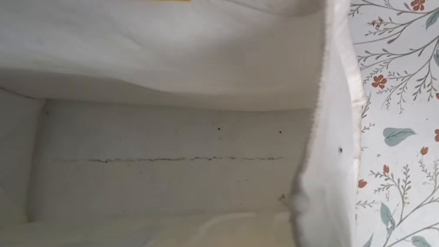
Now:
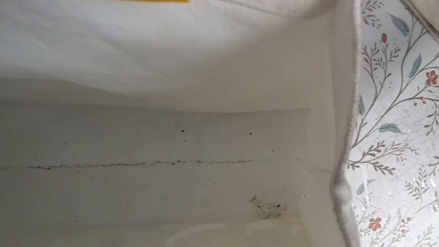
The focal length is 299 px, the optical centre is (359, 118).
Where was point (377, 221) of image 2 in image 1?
out of view
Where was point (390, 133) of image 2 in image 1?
out of view
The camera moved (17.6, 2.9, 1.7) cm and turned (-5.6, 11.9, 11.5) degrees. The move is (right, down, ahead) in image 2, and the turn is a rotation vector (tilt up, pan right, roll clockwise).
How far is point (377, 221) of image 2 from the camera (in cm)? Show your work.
In image 1: out of view, so can't triangulate
Depth by eye ~ 31.9 cm
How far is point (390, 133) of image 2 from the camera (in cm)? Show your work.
In image 1: out of view, so can't triangulate
Depth by eye ~ 32.7 cm
